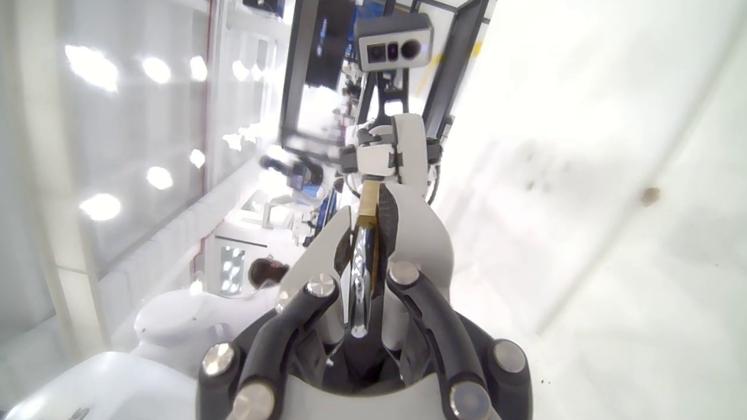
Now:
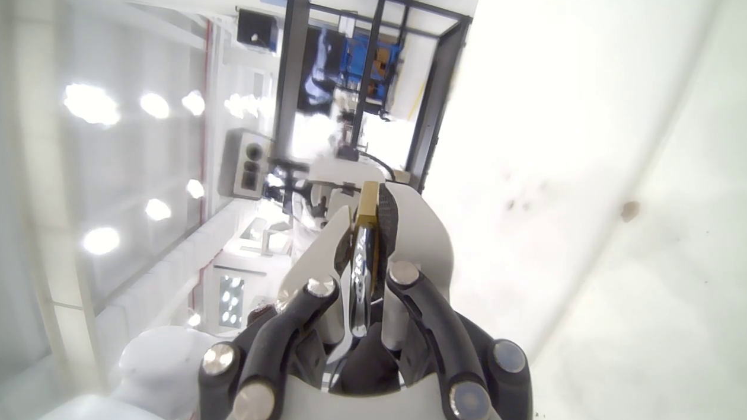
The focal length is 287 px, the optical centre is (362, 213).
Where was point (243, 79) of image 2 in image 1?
[247, 45]
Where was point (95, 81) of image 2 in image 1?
[96, 43]
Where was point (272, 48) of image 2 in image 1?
[279, 13]
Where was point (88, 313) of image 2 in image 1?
[91, 277]
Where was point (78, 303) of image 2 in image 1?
[82, 267]
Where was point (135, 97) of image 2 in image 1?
[136, 61]
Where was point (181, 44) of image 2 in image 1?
[184, 6]
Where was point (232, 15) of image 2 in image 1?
out of view
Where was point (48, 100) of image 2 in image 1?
[49, 61]
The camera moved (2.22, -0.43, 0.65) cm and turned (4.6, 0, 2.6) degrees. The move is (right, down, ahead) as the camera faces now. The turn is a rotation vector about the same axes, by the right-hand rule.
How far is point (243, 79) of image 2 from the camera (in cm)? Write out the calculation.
In image 1: (247, 45)
Lens distortion: small
Corrected for the turn = (247, 45) rotated by (-4.6, 0, -2.6) degrees = (245, 80)
Disparity in x = 245 - 243 = 2 px, too small to triangulate
Estimated depth ~ 476.8 cm
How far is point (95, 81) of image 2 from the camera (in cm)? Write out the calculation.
In image 1: (96, 43)
Lens distortion: too large to triangulate
Estimated depth ~ 293.8 cm
